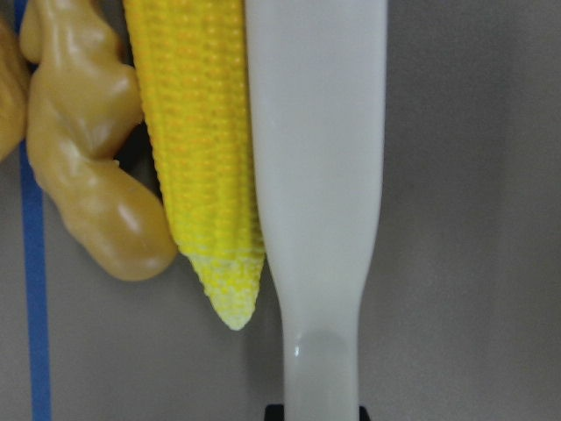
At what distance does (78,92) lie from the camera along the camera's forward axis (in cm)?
14.5

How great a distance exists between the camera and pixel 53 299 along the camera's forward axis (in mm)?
189

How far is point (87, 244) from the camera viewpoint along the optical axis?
15.8 cm

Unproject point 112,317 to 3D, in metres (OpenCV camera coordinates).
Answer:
(-0.079, 0.050, 0.188)

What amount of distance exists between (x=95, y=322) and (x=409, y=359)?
0.145 meters

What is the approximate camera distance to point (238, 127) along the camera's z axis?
0.133 meters

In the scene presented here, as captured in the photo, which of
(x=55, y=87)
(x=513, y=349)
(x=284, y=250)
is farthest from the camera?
(x=513, y=349)

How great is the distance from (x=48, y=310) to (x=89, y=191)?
2.99 inches

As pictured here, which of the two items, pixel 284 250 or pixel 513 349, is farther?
pixel 513 349

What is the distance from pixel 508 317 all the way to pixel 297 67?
143 millimetres

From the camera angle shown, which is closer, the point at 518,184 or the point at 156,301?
the point at 518,184

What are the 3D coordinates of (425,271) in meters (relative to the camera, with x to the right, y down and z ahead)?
(0.061, 0.027, 0.173)

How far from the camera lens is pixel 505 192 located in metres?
0.164

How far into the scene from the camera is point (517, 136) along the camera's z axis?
0.523 ft

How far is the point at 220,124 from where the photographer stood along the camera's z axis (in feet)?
0.438

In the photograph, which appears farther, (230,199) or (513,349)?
(513,349)

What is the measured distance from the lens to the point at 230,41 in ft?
0.412

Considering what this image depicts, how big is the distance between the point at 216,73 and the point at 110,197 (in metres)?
0.063

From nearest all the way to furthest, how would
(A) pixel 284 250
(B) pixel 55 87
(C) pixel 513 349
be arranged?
(A) pixel 284 250, (B) pixel 55 87, (C) pixel 513 349

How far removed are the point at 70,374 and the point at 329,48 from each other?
19.1cm

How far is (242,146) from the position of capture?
135 mm

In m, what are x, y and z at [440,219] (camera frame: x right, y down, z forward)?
(0.066, 0.004, 0.168)

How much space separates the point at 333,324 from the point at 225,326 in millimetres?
77
